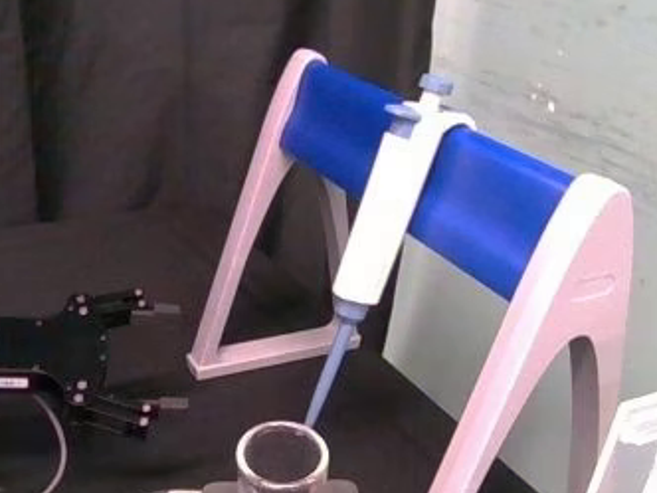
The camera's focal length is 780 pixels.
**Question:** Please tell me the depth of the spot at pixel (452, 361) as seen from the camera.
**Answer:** Its depth is about 43.7 in.

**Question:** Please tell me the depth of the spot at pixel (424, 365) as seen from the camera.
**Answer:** Its depth is about 45.7 in.

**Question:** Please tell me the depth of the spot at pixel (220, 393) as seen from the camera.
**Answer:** Its depth is about 25.7 in.

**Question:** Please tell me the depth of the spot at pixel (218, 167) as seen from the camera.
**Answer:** Its depth is about 38.4 in.

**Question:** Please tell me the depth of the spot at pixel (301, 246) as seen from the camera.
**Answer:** Its depth is about 42.6 in.

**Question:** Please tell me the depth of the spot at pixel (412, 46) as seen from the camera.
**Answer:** Its depth is about 37.8 in.

